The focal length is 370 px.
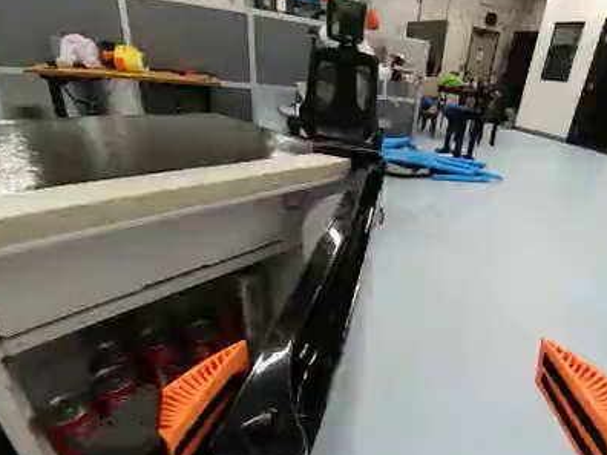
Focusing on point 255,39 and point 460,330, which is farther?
point 255,39

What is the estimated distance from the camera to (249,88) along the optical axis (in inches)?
131.22

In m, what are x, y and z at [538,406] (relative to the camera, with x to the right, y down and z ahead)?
(0.748, 0.577, 0.996)

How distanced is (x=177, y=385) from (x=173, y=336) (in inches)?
21.26

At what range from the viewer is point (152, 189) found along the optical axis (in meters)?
0.356

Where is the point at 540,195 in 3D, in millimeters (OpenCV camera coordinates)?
(2230, -331, 3136)

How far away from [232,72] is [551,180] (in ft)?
11.055

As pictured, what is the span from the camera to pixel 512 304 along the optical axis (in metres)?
1.531

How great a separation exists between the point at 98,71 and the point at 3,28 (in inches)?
27.70

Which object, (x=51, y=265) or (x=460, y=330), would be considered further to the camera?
(x=460, y=330)

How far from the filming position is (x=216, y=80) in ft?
10.007

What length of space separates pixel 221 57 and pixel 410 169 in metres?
1.831

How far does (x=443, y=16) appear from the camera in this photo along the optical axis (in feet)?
25.693

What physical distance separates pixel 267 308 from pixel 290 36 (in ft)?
10.090

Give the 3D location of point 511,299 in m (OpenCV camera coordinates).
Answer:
(0.985, 0.338, 1.566)

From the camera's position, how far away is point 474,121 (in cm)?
409.0

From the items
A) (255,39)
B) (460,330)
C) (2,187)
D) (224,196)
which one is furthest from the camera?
(255,39)

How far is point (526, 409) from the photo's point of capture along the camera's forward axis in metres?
0.988

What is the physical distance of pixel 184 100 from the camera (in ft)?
10.431

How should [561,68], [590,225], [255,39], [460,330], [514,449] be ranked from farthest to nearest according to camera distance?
[561,68], [255,39], [590,225], [460,330], [514,449]

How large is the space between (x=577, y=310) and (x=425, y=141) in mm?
3584

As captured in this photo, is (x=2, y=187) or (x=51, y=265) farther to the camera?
(x=51, y=265)

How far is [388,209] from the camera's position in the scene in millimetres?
2652
